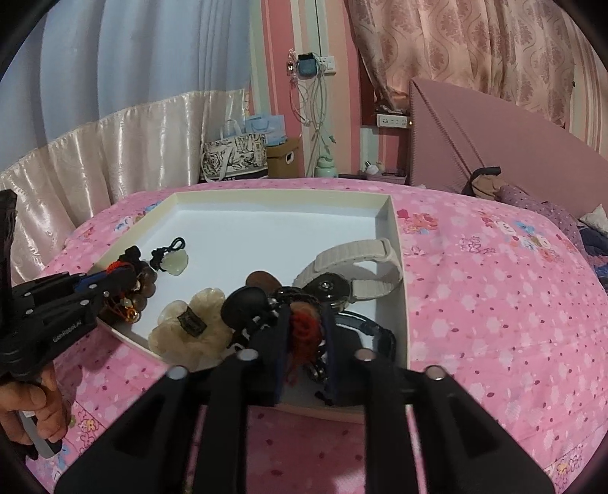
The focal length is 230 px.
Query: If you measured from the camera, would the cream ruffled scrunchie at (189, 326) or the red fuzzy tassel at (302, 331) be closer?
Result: the red fuzzy tassel
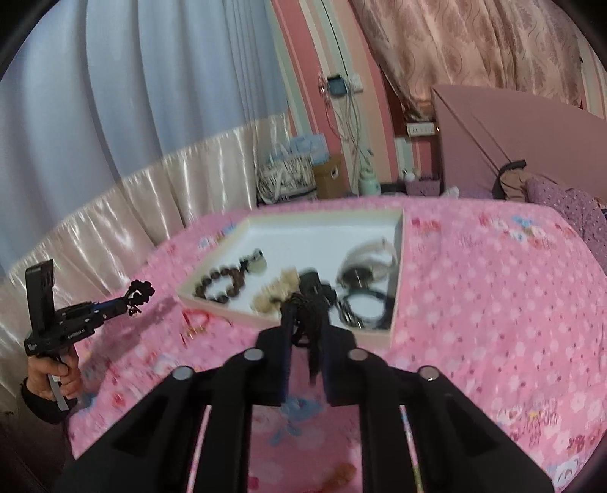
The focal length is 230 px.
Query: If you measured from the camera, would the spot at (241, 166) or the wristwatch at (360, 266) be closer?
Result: the wristwatch at (360, 266)
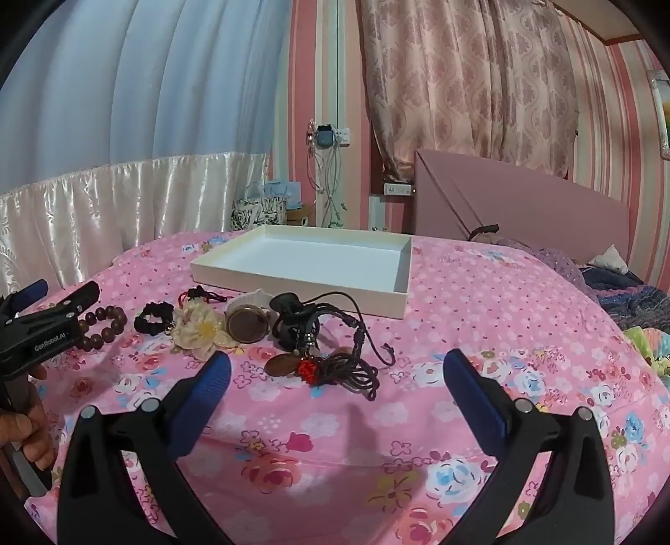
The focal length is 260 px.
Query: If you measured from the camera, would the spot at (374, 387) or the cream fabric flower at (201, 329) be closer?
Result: the spot at (374, 387)
